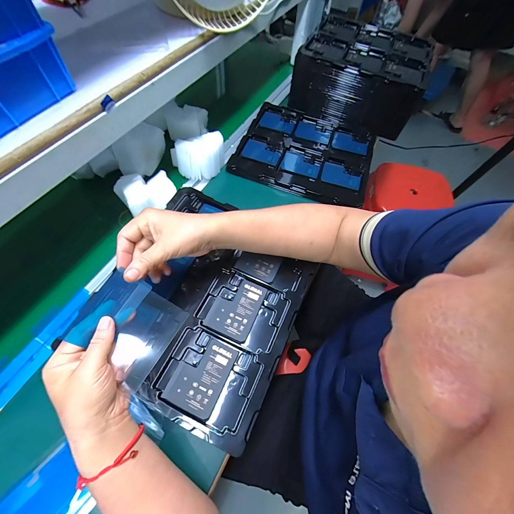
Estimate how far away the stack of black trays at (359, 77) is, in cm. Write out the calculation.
Edges: (295, 58), (423, 94)
Real span ≈ 35.8 cm
Apparent span = √((423 − 295)² + (94 − 58)²) = 133 px
Focal length ≈ 240 px
Distance from the camera = focal length × real span / apparent span = 240 × 35.8 / 133 = 64.6 cm
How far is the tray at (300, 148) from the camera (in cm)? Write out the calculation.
Edges: (242, 137), (368, 176)
Real span ≈ 32.8 cm
Apparent span = √((368 − 242)² + (176 − 137)²) = 132 px
Distance from the camera = focal length × real span / apparent span = 240 × 32.8 / 132 = 59.6 cm
